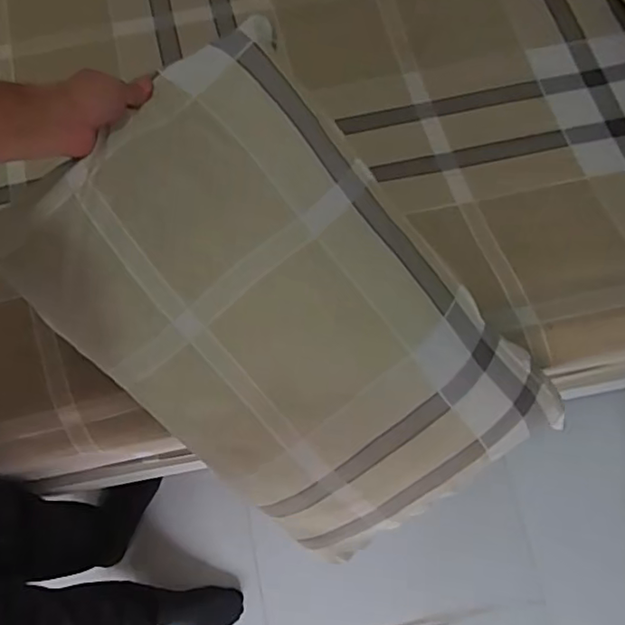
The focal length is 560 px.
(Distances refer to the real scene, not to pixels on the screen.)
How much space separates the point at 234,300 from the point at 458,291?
268mm

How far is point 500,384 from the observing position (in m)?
0.692

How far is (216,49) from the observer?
62.6 cm

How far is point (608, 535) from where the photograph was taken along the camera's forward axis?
1261mm

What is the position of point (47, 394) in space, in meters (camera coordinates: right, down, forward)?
(-0.353, 0.110, 0.737)

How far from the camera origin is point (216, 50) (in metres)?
0.626

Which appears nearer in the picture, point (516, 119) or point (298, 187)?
point (298, 187)

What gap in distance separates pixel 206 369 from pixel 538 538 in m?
1.047

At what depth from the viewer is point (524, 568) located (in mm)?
1229

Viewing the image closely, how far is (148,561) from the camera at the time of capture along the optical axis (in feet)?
3.967

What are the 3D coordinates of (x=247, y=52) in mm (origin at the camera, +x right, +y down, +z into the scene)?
(-71, -281, 623)

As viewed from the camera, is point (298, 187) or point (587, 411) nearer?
point (298, 187)

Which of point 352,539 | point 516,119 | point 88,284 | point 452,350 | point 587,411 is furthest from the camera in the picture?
point 587,411

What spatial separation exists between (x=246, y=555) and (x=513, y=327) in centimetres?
82.1

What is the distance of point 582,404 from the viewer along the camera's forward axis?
53.89 inches

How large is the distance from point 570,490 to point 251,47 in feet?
3.955

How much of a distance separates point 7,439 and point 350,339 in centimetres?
47.1

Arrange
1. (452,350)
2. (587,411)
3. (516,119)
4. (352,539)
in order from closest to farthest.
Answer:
(452,350), (352,539), (516,119), (587,411)

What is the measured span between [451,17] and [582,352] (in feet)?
1.870

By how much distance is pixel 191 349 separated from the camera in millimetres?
611

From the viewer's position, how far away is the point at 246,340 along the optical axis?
618 mm

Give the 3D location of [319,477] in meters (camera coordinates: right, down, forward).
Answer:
(0.008, 0.197, 0.662)
